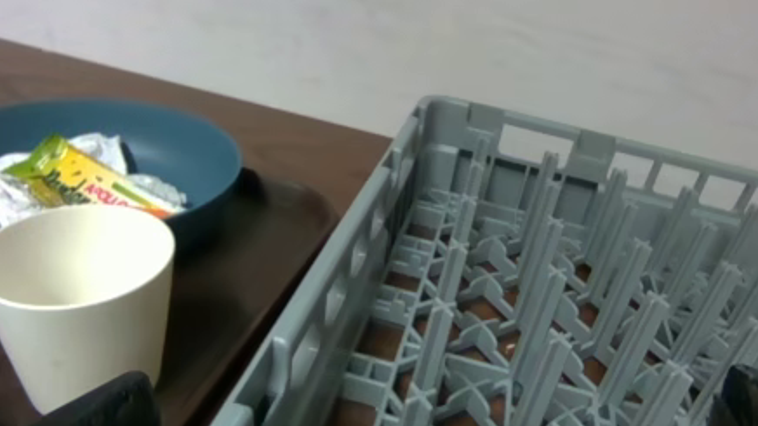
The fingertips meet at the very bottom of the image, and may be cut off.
How deep is the round dark blue dish at pixel 181,152 relative to the fingertips, in the gripper's pointing direction?
A. 80 centimetres
B. 175 centimetres
C. 37 centimetres
C
Does the round dark blue dish at pixel 181,152 lie on the left-hand or right-hand side of the gripper?
A. left
B. right
A
